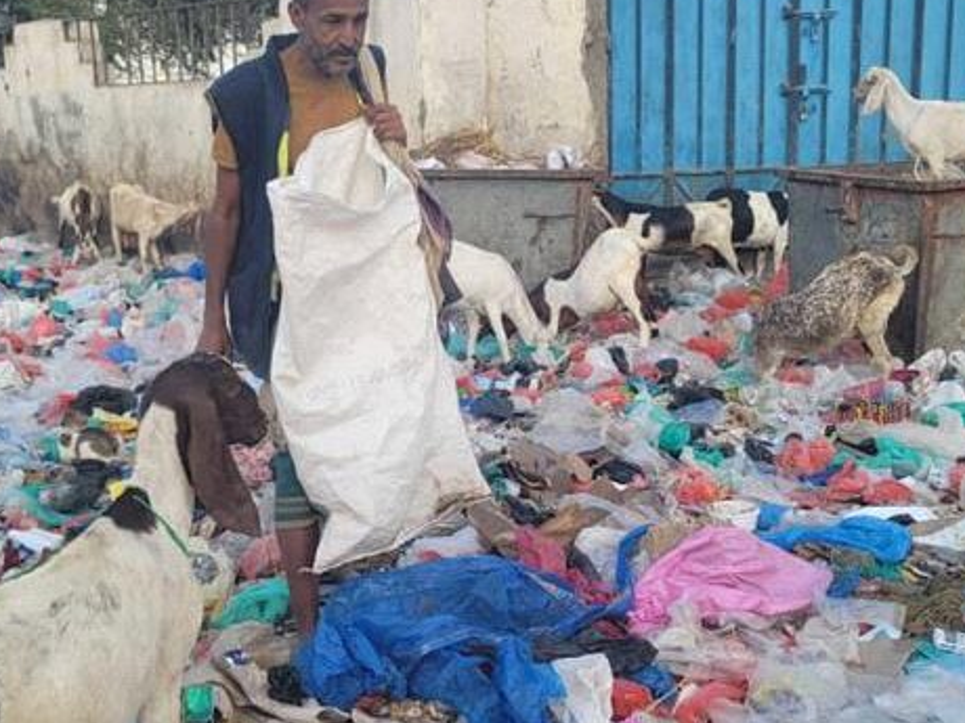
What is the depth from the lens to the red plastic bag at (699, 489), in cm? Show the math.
Edges: (672, 489), (725, 489)
True size across the view ≈ 19.8 cm
Size in pixels = 725 - 672 = 53 px
Focal length ≈ 1270 px
Distance = focal length × true size / size in pixels = 1270 × 19.8 / 53 = 474.5 cm
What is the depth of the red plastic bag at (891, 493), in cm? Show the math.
Edges: (861, 493), (914, 493)
True size across the view ≈ 19.6 cm
Size in pixels = 914 - 861 = 53 px
Distance = focal length × true size / size in pixels = 1270 × 19.6 / 53 = 469.7 cm
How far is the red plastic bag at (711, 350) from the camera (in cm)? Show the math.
Edges: (689, 339), (730, 355)
True size across the view ≈ 24.2 cm
Size in pixels = √((730 - 689)² + (355 - 339)²) = 44 px
Distance = focal length × true size / size in pixels = 1270 × 24.2 / 44 = 698.5 cm
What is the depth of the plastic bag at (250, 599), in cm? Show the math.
Edges: (212, 616), (288, 608)
True size across the view ≈ 23.2 cm
Size in pixels = √((288 - 212)² + (616 - 608)²) = 76 px
Distance = focal length × true size / size in pixels = 1270 × 23.2 / 76 = 387.7 cm
